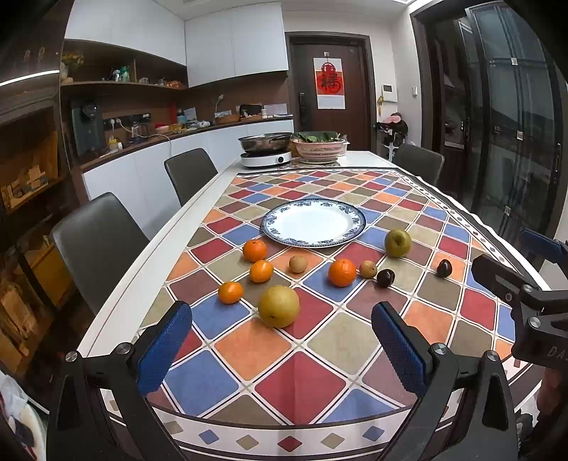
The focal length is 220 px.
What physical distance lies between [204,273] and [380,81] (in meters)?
2.672

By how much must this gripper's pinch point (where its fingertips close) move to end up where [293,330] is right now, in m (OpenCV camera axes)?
(0.014, 0.072, 0.114)

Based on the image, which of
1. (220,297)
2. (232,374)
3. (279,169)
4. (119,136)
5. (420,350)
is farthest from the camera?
(119,136)

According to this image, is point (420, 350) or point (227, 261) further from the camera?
point (227, 261)

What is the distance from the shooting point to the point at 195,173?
1011 millimetres

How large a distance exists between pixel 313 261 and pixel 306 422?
24.7 centimetres

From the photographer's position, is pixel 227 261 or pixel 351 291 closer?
pixel 351 291

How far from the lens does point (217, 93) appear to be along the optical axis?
192.9cm

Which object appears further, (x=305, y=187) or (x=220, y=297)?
(x=305, y=187)

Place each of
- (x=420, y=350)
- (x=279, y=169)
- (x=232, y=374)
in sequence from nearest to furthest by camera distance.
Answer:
(x=420, y=350)
(x=232, y=374)
(x=279, y=169)

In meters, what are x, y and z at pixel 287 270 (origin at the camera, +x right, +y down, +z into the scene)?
(0.010, 0.046, 0.342)

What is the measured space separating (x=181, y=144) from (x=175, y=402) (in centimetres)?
172.3

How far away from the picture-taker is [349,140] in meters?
2.350

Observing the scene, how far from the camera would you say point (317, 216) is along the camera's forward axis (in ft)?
1.590

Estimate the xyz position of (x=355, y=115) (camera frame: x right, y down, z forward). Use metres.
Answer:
(0.885, -1.500, 2.195)

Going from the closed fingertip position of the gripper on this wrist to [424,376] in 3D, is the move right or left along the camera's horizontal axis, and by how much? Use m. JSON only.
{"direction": "right", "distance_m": 0.050}

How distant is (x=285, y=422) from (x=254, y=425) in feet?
0.095

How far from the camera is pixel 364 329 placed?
0.232m

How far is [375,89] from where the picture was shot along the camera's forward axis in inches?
73.03

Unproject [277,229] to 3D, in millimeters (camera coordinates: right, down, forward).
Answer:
(-8, -23, 440)

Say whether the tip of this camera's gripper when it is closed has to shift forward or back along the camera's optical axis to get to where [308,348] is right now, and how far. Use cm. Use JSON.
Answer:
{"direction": "forward", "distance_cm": 9.1}

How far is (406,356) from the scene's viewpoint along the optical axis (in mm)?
67

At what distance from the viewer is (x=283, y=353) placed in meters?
0.218

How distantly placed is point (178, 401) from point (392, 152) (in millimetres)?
2523

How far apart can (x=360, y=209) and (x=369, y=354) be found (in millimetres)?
384

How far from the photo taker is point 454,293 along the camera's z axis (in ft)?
0.809

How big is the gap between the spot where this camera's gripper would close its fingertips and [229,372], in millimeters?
139
